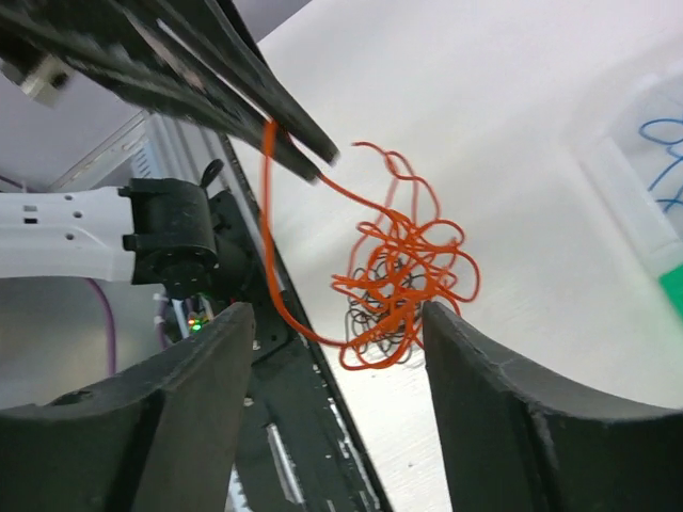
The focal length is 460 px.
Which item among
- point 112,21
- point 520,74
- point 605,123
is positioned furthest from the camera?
point 520,74

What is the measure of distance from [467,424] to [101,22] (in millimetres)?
117

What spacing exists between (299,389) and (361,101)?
304 millimetres

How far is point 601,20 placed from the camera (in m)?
0.417

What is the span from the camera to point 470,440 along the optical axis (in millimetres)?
94

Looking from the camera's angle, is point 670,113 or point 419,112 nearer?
point 670,113

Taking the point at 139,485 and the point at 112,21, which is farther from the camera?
the point at 112,21

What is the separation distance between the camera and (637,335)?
0.334 meters

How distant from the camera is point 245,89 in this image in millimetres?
117

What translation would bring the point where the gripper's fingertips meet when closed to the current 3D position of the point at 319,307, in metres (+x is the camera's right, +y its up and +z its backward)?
(-0.019, -0.032, -0.293)

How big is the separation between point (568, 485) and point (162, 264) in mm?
350

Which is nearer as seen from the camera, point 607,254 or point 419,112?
point 607,254

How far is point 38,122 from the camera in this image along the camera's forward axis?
0.595m

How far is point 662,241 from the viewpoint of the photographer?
0.310 metres

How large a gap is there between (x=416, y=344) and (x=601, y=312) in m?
0.145

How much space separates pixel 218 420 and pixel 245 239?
0.400m

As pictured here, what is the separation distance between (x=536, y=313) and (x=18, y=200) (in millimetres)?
396

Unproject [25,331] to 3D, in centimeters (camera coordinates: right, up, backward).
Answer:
(-41.7, -9.9, -60.1)

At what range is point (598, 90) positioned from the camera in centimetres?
39.9

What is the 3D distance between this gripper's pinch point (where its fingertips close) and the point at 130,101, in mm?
97

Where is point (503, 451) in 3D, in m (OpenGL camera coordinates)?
(0.026, -0.032, -0.074)

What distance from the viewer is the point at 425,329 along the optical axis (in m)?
0.141

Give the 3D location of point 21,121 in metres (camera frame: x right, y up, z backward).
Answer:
(-0.409, 0.173, -0.584)

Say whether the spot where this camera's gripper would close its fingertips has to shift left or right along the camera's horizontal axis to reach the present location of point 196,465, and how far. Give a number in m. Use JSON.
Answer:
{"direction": "left", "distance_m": 0.026}

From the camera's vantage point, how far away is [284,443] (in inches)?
16.26

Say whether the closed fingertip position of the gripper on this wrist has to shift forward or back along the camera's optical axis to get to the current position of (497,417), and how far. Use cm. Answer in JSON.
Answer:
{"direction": "back", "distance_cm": 7.2}

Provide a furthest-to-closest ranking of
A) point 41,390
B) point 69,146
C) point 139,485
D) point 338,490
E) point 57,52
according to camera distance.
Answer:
point 69,146, point 41,390, point 338,490, point 57,52, point 139,485
